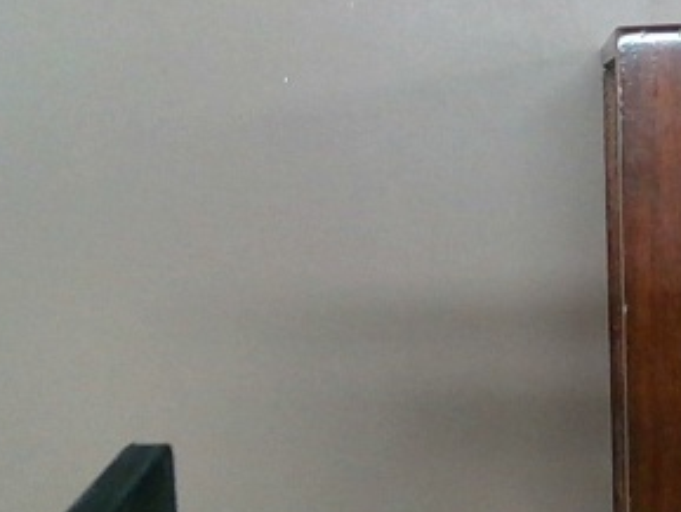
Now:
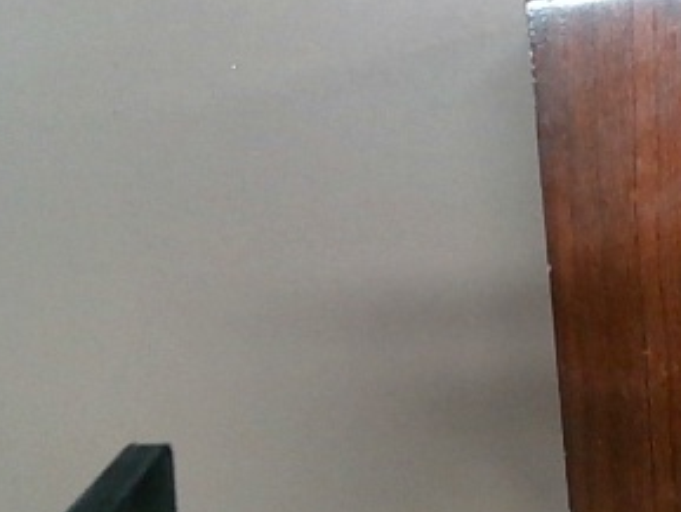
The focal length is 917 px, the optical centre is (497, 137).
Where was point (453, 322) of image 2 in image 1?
[492, 350]
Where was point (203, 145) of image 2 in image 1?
[249, 156]
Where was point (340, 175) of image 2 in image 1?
[387, 195]
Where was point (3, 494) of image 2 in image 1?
[21, 500]
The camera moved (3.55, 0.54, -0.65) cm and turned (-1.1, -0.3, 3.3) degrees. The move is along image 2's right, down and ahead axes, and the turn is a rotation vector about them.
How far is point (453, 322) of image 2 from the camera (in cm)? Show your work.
Match in image 1: (492, 350)
Lens distortion: small
Without the rotation = (492, 350) rotated by (1.1, 0.3, -3.3) degrees = (509, 331)
Parallax in x = 509 - 453 = 56 px
Pixels from centre = 509 - 497 = 12 px
Depth = (focal length * move right - pixels from centre * move ahead) / parallax = (917 * 3.55 - 12 * (-0.65)) / 56 = (3255.35 - (-7.8)) / 56 = 3263.15 / 56 = 58.3 cm
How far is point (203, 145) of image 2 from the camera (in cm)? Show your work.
Match in image 1: (249, 156)
Lens distortion: small
Without the rotation = (249, 156) rotated by (1.1, 0.3, -3.3) degrees = (255, 152)
Parallax in x = 255 - 203 = 52 px
Pixels from centre = 255 - 497 = -242 px
Depth = (focal length * move right - pixels from centre * move ahead) / parallax = (917 * 3.55 - (-242) * (-0.65)) / 52 = (3255.35 - 157.3) / 52 = 3098.05 / 52 = 59.6 cm
